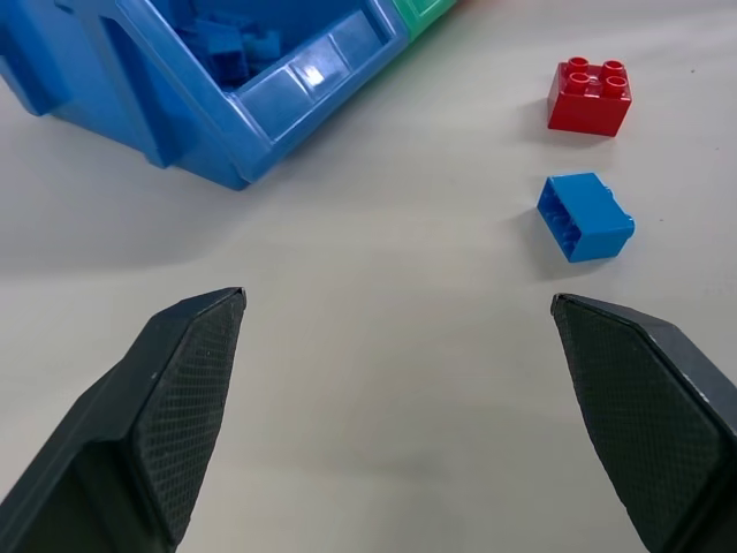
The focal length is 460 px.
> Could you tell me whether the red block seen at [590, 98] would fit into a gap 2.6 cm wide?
No
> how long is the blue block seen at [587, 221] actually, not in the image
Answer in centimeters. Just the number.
3.6
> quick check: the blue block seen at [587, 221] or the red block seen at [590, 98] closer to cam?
blue block
